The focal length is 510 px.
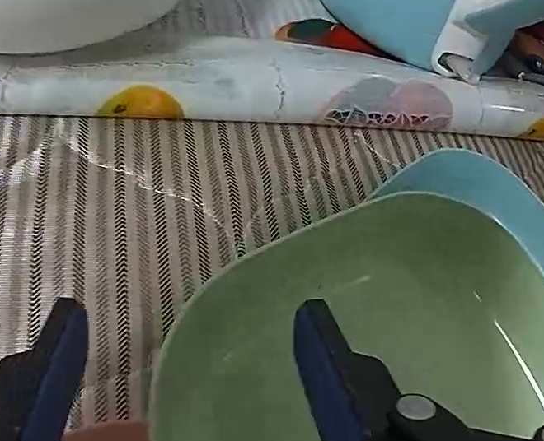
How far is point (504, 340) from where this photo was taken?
16.2 cm

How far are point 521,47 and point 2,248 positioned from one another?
366 millimetres

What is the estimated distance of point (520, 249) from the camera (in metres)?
0.158

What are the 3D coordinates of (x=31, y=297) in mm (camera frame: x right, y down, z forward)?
(-85, 29, 165)

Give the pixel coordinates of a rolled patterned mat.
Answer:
(66, 89)

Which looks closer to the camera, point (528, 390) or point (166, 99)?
point (528, 390)

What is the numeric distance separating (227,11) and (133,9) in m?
0.110

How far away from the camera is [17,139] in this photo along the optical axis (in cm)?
19.5

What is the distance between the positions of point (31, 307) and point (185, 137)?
102mm

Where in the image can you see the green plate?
(389, 352)

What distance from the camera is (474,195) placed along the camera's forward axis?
0.778ft

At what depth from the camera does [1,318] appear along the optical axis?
15.7 cm

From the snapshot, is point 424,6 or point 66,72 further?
point 424,6

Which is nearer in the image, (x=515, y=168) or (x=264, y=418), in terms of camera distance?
(x=264, y=418)

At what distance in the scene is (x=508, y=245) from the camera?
0.159 meters

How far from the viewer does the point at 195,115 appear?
22.0 centimetres

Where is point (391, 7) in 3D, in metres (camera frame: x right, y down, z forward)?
(0.073, -0.122, 0.274)

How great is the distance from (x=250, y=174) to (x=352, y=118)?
6.2 cm

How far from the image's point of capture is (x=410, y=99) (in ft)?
0.819
